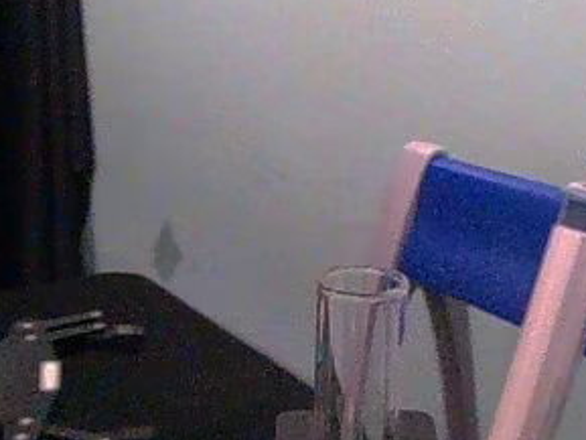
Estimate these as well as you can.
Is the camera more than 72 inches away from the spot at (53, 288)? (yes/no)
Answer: no
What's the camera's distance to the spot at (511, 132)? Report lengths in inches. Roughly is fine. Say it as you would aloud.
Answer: twenty-one inches
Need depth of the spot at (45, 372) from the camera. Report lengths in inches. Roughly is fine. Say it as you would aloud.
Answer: eighteen inches
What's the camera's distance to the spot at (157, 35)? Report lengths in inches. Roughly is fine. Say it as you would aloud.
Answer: thirty-five inches
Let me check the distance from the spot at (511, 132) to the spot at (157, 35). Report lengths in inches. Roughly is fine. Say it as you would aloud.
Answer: twenty inches
